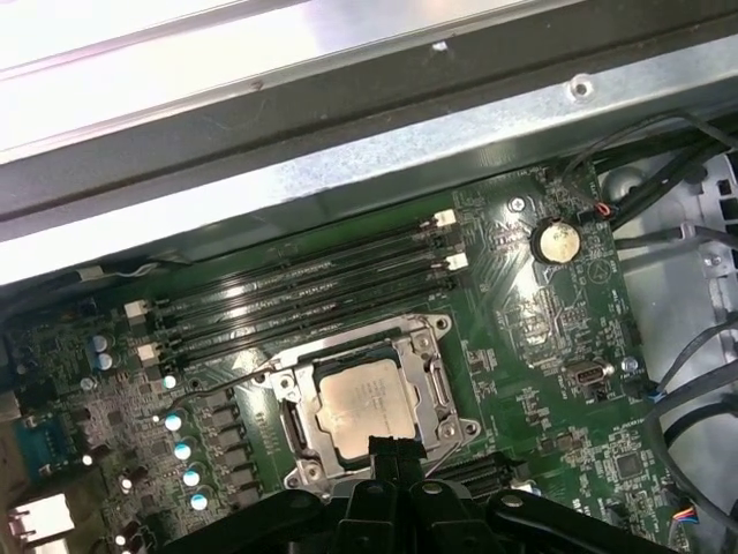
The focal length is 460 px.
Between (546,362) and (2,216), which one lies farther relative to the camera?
(546,362)

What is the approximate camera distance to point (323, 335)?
0.228 meters

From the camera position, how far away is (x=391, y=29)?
25.1 cm

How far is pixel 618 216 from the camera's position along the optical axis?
0.241 meters

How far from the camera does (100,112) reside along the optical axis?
0.247 m

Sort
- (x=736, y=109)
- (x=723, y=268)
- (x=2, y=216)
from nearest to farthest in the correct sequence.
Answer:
(x=2, y=216)
(x=736, y=109)
(x=723, y=268)

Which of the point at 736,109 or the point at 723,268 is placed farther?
the point at 723,268

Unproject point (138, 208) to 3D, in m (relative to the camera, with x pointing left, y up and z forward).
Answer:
(0.039, 0.012, 0.076)

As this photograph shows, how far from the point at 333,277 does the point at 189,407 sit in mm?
98

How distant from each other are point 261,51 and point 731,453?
0.347m

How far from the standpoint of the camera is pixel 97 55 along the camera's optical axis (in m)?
0.246

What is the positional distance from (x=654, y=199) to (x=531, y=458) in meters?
0.151

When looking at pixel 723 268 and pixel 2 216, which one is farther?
pixel 723 268

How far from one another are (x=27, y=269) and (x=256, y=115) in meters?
0.047

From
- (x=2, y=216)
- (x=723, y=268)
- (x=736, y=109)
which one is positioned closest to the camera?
(x=2, y=216)

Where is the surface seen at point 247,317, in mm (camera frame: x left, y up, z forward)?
(60, -18, 227)

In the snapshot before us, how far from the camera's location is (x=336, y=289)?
0.745ft

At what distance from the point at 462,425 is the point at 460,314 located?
0.057 metres

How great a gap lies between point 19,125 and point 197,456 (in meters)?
0.203

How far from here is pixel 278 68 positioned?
251 mm

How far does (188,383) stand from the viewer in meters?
0.229

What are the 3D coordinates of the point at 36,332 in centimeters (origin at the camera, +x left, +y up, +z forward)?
(16.6, -2.5, 22.5)

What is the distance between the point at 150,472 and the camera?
0.755 feet
